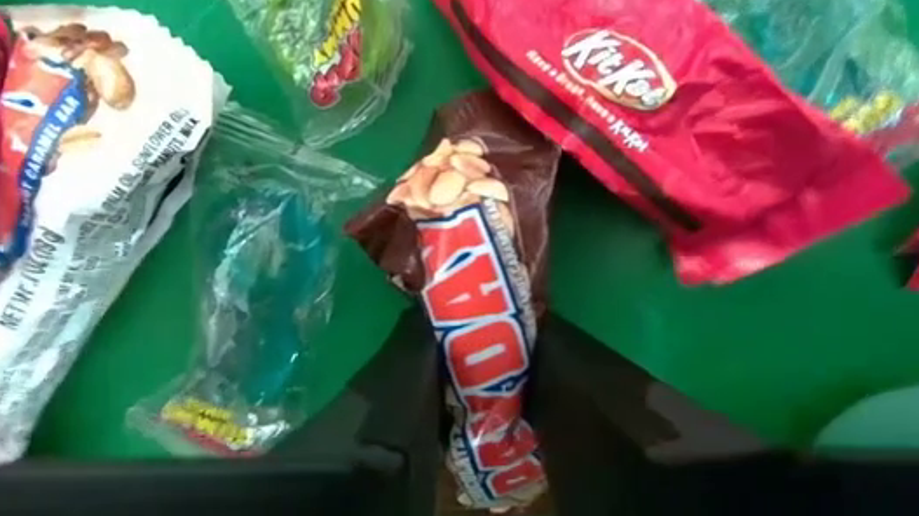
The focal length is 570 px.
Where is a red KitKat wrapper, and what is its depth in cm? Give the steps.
Position in the image: (621, 67)
Endpoints: (585, 167), (721, 22)
Apparent span = sqrt((721 - 585)**2 + (167 - 22)**2) = 199 px
Physical span ~ 3.0 cm
Distance = focal length * physical span / apparent span = 570 * 3.0 / 199 = 8.6 cm
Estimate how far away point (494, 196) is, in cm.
8.9
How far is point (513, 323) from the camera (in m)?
0.090
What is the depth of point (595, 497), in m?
0.070
